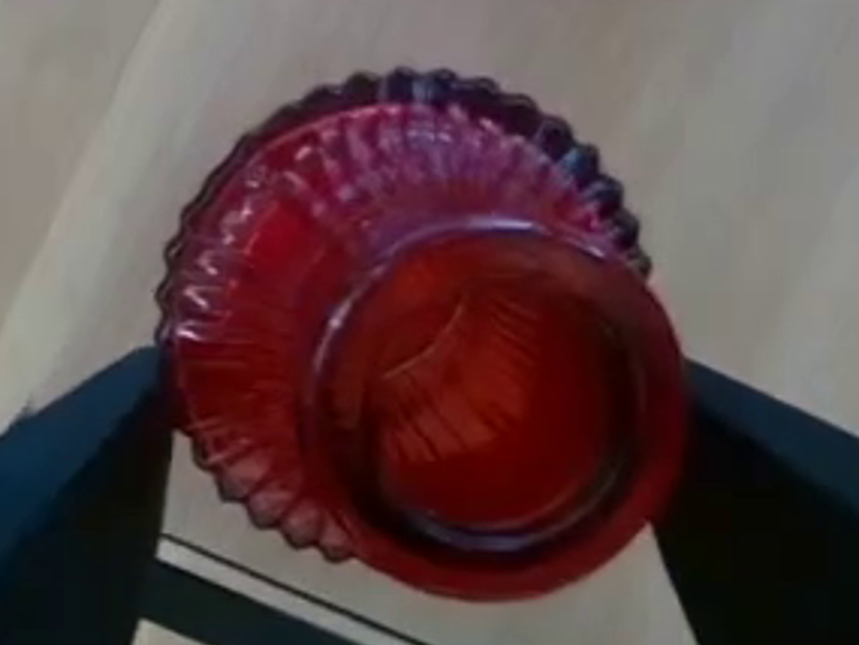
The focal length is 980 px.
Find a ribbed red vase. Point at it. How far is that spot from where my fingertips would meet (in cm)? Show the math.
Where the fingertips would meet: pixel (397, 388), depth ~ 11.0 cm
Ribbed red vase: pixel (414, 333), depth ~ 9.1 cm
Forward = object depth - fingertip depth = 9.1 - 11.0 = -1.9 cm
Right of the fingertips ~ 0.0 cm
Down from the fingertips ~ -0.8 cm
Straight-line distance = sqrt(forward**2 + right**2 + down**2) = sqrt((-1.9)**2 + 0.0**2 + (-0.8)**2) = 2.1 cm
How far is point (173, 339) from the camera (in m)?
0.104
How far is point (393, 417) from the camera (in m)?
0.092
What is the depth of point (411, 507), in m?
0.091
